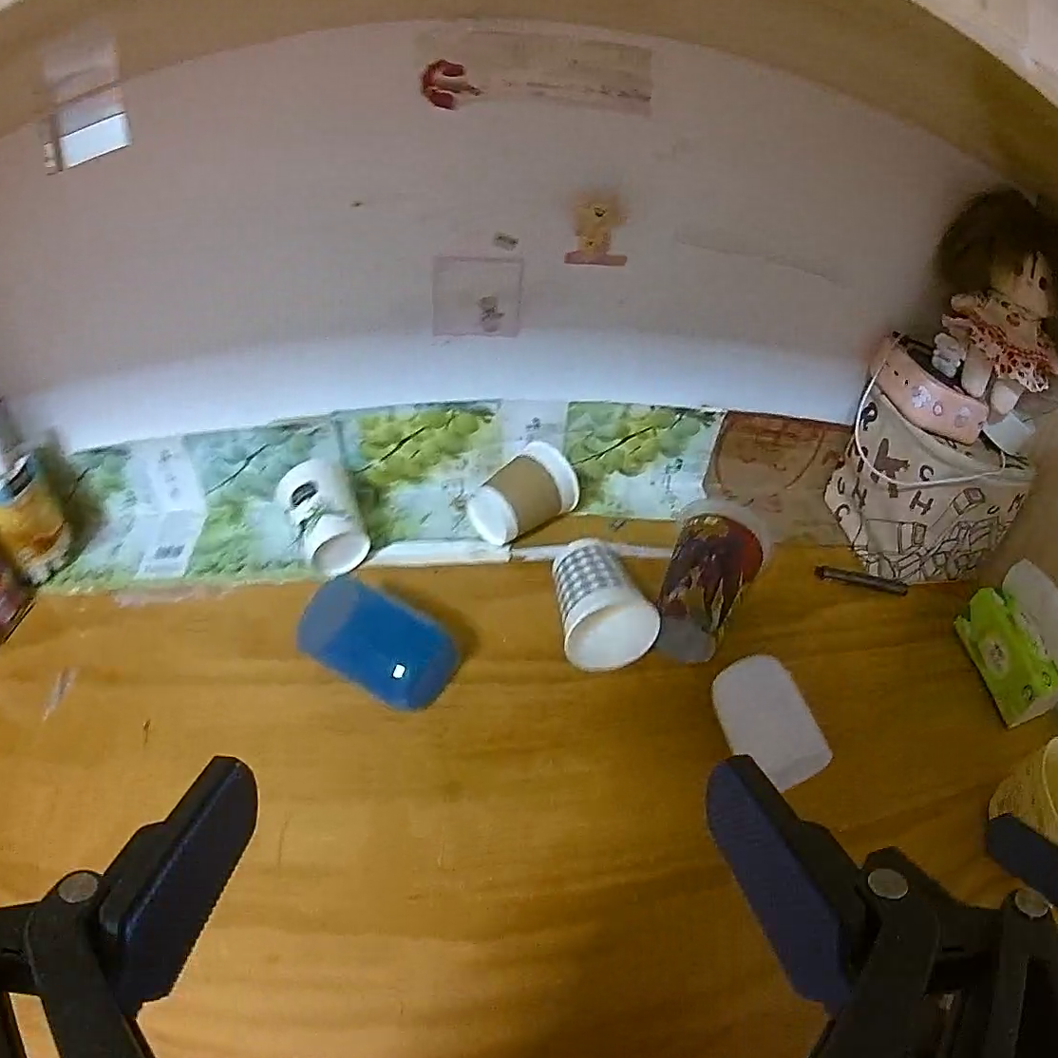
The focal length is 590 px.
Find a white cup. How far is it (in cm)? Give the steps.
Location: (317, 500)
Edge pixels: (295, 531), (355, 502)
Apparent span = √((355 - 295)² + (531 - 502)²) = 67 px
Real span ≈ 5.6 cm
Distance = focal length · real span / apparent span = 590 · 5.6 / 67 = 49.3 cm
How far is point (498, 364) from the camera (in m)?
0.465
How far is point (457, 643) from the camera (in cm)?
44.9
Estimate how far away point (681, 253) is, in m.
0.385
